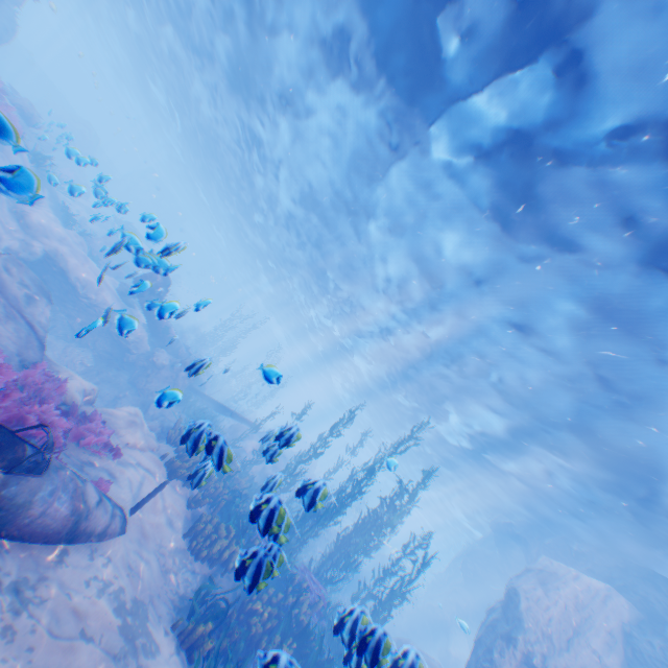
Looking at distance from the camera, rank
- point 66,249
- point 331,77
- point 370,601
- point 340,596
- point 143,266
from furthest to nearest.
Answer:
point 370,601 → point 340,596 → point 66,249 → point 331,77 → point 143,266

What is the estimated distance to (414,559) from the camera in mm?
12578

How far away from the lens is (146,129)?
5012 centimetres

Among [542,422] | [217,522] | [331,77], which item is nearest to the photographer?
[217,522]

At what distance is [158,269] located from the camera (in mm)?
7785

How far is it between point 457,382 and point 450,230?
9.37m

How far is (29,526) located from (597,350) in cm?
1387

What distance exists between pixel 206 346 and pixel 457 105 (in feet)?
100

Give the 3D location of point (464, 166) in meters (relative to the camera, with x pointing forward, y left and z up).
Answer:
(10.25, -4.02, 5.14)

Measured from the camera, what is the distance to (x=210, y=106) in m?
24.2

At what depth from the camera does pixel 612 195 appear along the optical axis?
7.63 metres

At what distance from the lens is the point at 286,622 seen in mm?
8797

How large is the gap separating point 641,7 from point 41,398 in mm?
13081

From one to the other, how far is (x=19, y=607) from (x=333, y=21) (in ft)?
52.3

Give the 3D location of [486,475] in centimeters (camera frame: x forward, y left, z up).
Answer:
(2280, -1044, -965)

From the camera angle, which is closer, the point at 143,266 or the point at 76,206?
the point at 143,266

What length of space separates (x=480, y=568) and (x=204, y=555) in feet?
82.9

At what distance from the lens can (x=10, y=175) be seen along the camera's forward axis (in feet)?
13.0

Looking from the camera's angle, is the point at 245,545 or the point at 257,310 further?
the point at 257,310

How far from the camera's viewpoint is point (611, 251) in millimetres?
8328

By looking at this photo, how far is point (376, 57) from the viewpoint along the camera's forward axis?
10539 mm

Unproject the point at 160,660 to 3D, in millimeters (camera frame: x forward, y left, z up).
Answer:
(5859, 3049, -5722)

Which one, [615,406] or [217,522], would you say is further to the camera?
[615,406]
